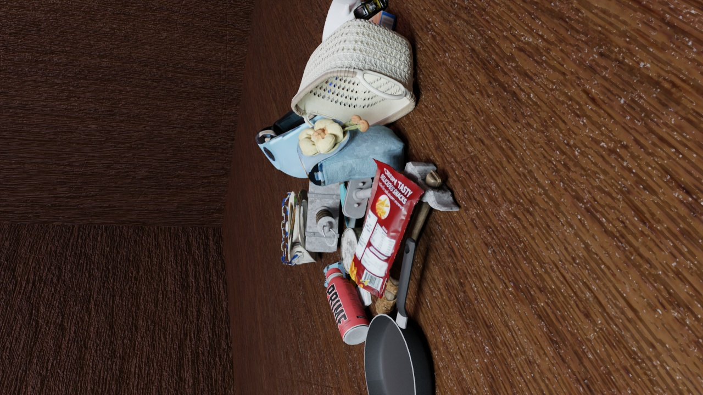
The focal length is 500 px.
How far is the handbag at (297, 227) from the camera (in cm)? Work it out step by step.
Opposite edges: (289, 192), (299, 264)
True span parallel to the image plane ≈ 19.2 cm
Span in pixels = √((299 − 289)² + (264 − 192)²) = 73 px
Depth = focal length × true span / span in pixels = 500 × 19.2 / 73 = 131.5 cm
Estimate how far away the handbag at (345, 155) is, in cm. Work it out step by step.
Opposite edges: (303, 167), (404, 144)
True span parallel to the image plane ≈ 18.6 cm
Span in pixels = √((404 − 303)² + (167 − 144)²) = 104 px
Depth = focal length × true span / span in pixels = 500 × 18.6 / 104 = 89.4 cm
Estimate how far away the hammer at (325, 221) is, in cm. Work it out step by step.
Opposite edges: (325, 185), (322, 252)
True span parallel to the image plane ≈ 14.6 cm
Span in pixels = √((325 − 322)² + (252 − 185)²) = 67 px
Depth = focal length × true span / span in pixels = 500 × 14.6 / 67 = 109.0 cm
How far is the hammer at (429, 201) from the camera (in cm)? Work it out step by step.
Opposite edges: (421, 162), (388, 314)
True span parallel to the image plane ≈ 26.4 cm
Span in pixels = √((421 − 388)² + (314 − 162)²) = 156 px
Depth = focal length × true span / span in pixels = 500 × 26.4 / 156 = 84.6 cm
